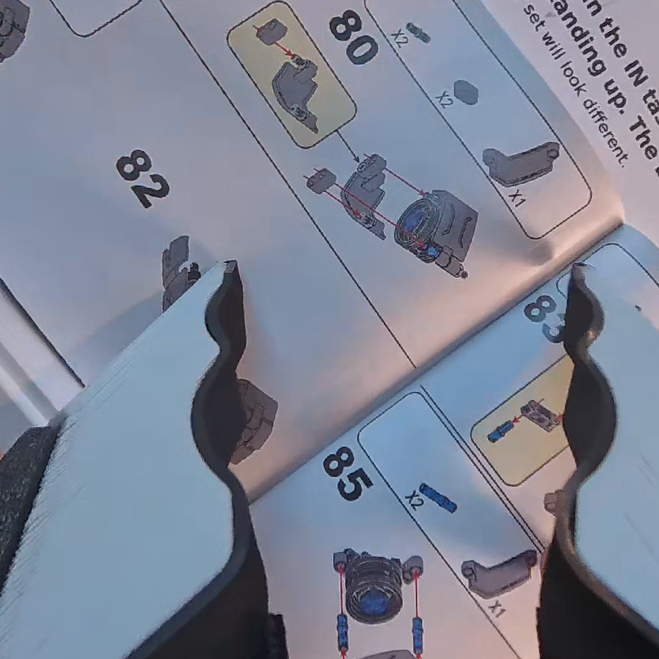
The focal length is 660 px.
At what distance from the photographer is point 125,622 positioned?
68 millimetres

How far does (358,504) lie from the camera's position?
0.491 ft

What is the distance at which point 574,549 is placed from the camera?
7.0cm

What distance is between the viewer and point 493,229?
141 millimetres

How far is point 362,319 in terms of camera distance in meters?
0.14

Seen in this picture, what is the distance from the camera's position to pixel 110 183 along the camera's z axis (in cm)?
14.7

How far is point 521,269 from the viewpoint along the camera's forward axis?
14.4 centimetres

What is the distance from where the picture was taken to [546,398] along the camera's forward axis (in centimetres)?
14.7

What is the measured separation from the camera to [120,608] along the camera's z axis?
0.07m
